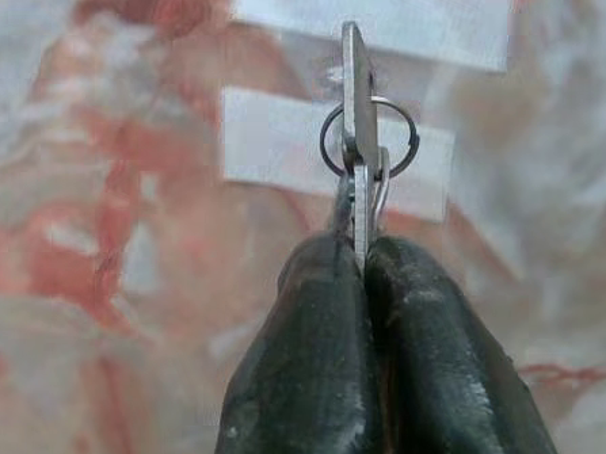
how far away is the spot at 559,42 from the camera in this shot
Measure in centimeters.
18.5cm

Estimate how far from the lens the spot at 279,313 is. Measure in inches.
2.7in

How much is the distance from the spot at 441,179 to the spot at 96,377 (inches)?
7.5in

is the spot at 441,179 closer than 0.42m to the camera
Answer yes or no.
yes

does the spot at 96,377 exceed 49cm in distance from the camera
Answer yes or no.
no

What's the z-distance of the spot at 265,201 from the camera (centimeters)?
22.1cm

